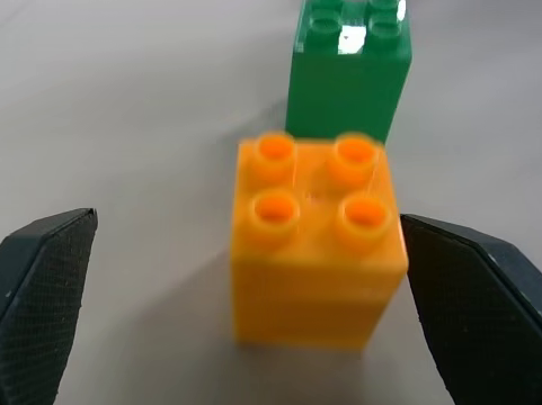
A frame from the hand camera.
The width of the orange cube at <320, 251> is 0.030 meters.
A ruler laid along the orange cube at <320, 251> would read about 0.045 meters.
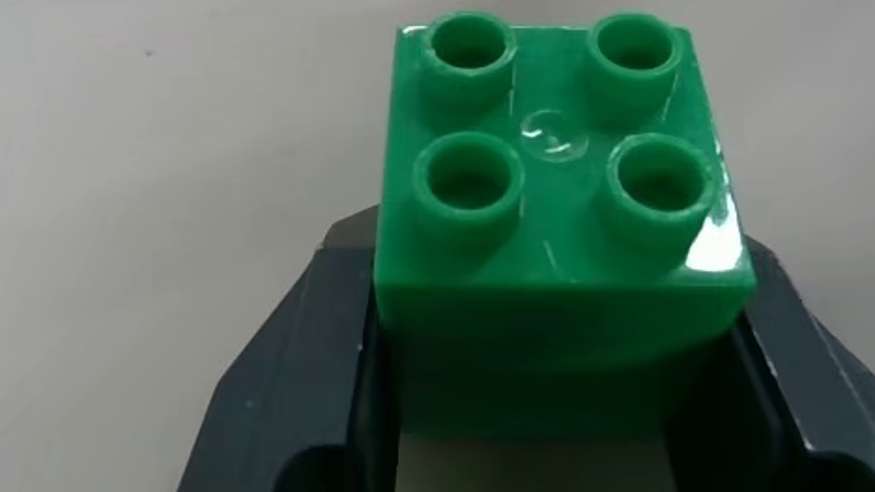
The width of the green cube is 0.033 meters.
